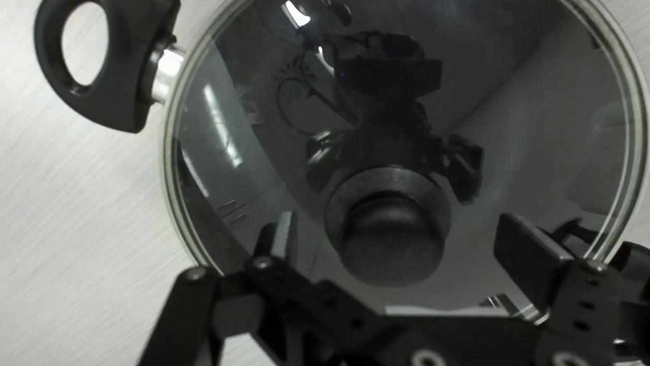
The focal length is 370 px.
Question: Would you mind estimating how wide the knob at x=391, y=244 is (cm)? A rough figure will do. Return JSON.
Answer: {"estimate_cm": 4}

